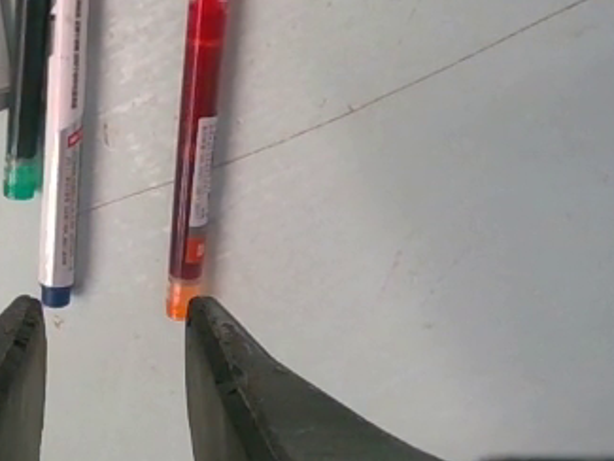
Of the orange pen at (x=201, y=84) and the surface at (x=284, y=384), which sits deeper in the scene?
The orange pen at (x=201, y=84).
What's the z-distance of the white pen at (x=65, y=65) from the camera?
~0.208 m.
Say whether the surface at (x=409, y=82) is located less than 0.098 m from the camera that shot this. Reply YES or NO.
NO.
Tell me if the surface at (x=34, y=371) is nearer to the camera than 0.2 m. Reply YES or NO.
YES.
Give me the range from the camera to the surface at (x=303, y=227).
~0.220 m.
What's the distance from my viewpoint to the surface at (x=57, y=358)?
~0.248 m.
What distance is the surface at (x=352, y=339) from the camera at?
~0.228 m.
